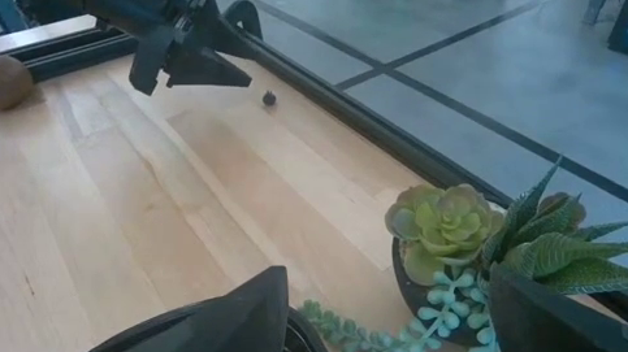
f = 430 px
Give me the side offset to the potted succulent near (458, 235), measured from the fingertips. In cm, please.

5.1 centimetres to the right

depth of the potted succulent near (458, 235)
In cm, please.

roughly 23.9 centimetres

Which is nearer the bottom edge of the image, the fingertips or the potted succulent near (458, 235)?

the fingertips

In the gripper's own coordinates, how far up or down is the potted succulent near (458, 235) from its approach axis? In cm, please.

3.3 centimetres down

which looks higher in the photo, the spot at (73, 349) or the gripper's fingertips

the gripper's fingertips

